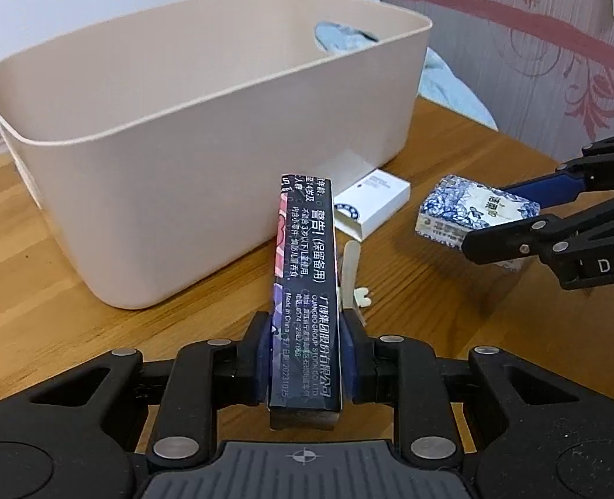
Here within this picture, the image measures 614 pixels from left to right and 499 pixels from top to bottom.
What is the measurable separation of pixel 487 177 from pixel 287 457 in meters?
0.339

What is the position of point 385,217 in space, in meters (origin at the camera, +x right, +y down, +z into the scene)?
(0.054, -0.022, 0.297)

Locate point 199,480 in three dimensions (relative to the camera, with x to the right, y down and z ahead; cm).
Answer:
(-1.5, 3.4, 5.6)

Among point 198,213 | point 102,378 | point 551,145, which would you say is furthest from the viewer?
point 551,145

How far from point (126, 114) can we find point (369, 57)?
227 mm

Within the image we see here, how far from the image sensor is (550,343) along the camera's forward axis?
0.225 m

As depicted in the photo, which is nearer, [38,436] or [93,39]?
[38,436]

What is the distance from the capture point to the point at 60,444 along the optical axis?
2.28 inches

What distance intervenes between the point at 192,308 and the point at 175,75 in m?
0.232

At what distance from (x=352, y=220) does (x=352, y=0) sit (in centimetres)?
20.7

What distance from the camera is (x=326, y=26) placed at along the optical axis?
1.217ft

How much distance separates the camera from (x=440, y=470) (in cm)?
5.9

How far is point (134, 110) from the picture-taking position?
1.147ft

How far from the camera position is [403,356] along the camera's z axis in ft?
0.318

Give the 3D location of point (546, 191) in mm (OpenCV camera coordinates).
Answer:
(142, -32, 229)

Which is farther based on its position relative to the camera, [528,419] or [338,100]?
[338,100]

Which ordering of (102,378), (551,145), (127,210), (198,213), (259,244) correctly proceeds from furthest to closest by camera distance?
(551,145)
(259,244)
(198,213)
(127,210)
(102,378)

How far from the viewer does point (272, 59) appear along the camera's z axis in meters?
0.417

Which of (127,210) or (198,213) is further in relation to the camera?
(198,213)

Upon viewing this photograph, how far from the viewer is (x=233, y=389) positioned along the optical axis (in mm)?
101

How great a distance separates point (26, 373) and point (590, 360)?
32.3 centimetres

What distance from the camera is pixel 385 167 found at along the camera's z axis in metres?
0.350
